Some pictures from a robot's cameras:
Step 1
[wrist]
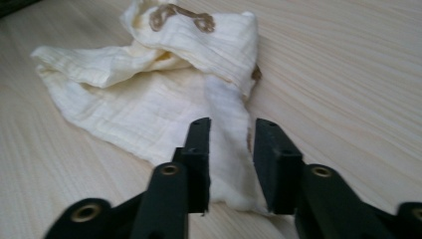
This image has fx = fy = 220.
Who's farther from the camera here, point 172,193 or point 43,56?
point 43,56

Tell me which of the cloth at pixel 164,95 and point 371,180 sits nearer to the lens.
point 371,180

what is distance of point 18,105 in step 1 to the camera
209 mm

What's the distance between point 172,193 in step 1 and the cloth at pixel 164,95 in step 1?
148 mm

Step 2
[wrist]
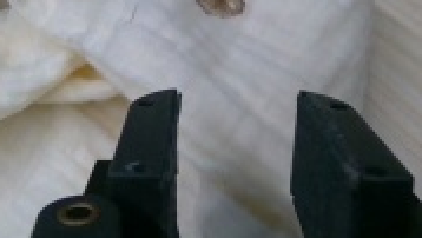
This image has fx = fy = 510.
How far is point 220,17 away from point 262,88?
26 mm

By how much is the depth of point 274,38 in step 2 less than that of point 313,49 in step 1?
63 mm

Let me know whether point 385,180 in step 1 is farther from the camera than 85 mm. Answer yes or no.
yes

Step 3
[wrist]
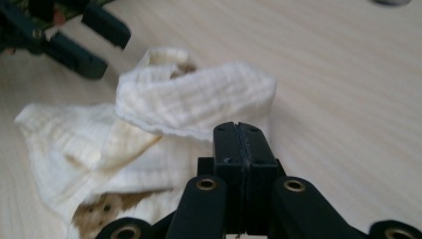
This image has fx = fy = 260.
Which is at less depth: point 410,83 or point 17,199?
point 17,199

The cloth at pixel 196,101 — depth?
167 mm

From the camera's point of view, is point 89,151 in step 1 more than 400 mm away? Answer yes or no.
no

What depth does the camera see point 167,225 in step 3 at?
61 mm

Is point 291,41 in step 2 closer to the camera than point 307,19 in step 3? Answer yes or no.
yes

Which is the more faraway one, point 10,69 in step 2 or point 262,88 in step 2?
point 10,69 in step 2

